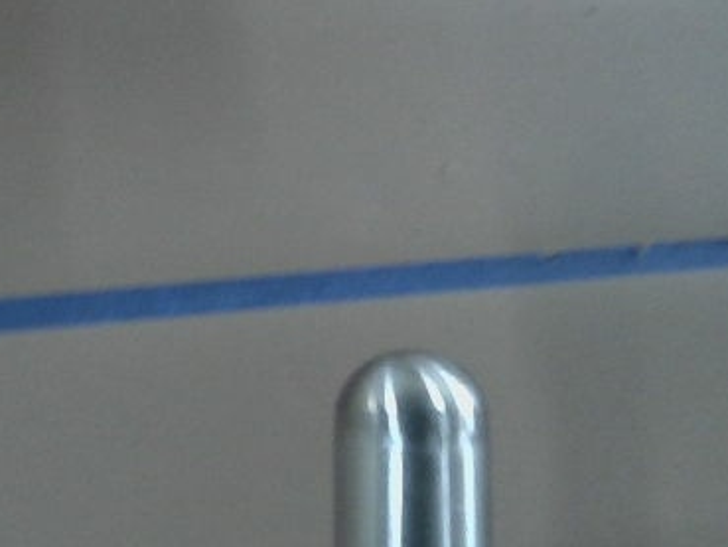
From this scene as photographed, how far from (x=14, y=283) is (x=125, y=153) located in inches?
1.84

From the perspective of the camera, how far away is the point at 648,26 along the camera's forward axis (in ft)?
0.93

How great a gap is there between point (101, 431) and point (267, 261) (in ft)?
0.21

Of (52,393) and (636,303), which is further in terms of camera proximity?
(636,303)

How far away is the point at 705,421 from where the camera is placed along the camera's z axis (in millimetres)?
270

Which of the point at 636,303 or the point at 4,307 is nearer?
the point at 4,307

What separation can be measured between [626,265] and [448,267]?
5.3 cm

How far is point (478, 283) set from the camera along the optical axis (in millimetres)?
266

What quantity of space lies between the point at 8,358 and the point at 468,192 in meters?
0.14

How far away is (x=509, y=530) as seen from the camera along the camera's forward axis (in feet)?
0.85

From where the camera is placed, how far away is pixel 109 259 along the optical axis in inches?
9.95

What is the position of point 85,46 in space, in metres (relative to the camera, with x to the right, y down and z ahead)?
(-0.079, -0.065, 0.259)

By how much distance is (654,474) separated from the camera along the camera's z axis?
0.871 ft

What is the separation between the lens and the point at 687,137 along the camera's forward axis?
0.918 ft

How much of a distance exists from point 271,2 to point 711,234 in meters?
0.15

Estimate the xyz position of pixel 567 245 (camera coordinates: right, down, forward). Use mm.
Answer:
(60, -8, 271)

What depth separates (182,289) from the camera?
25.4 centimetres

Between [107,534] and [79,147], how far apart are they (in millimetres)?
106

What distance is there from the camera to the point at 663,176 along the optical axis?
0.910 feet

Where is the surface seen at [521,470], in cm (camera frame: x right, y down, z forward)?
(4.4, 5.6, 26.1)
